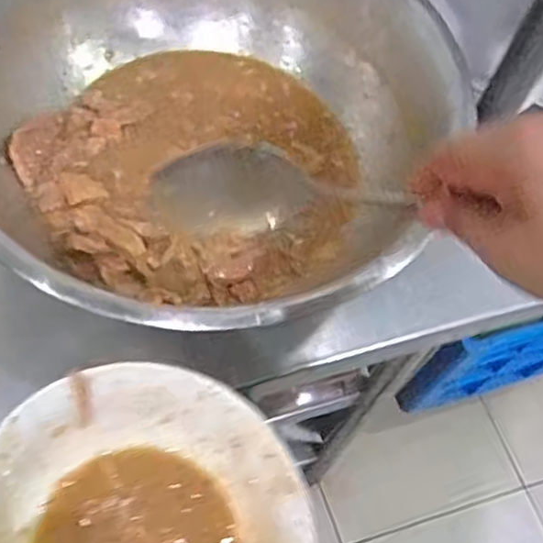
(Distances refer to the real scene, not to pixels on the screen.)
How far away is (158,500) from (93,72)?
1.276ft

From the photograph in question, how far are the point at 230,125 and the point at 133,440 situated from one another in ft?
1.002

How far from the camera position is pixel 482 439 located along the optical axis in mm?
1486

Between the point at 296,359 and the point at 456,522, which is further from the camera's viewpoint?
the point at 456,522

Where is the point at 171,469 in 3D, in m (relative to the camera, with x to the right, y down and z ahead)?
(-0.058, 0.114, 0.384)

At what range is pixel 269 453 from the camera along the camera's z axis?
1.181 ft

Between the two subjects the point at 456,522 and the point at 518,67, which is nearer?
the point at 518,67

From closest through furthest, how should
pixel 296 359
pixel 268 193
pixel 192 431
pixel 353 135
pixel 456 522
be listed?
1. pixel 268 193
2. pixel 192 431
3. pixel 296 359
4. pixel 353 135
5. pixel 456 522

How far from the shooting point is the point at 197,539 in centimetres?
37.1

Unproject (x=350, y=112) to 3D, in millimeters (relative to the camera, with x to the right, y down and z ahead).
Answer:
(67, -135, 608)

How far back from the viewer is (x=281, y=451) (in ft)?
1.175

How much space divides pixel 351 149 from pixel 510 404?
1.069 metres

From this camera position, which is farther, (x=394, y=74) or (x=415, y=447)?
(x=415, y=447)

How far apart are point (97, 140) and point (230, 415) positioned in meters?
0.289

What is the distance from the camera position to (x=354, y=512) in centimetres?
139.1

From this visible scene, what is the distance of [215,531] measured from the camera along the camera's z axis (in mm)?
374

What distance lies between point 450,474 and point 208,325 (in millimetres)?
1203

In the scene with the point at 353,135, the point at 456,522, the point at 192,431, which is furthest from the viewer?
the point at 456,522

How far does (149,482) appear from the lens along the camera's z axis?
1.245 feet

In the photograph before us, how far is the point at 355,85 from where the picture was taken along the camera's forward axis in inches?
23.73

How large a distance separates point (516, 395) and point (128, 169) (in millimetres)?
1182

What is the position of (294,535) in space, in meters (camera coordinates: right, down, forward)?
(0.012, 0.135, 0.344)

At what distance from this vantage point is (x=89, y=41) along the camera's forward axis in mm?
597
